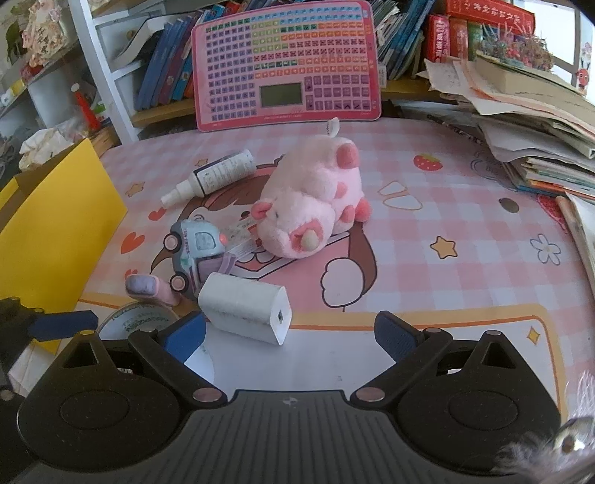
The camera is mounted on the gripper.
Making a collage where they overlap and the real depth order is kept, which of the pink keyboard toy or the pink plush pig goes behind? the pink keyboard toy
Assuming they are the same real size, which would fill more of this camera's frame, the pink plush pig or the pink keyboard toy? the pink plush pig
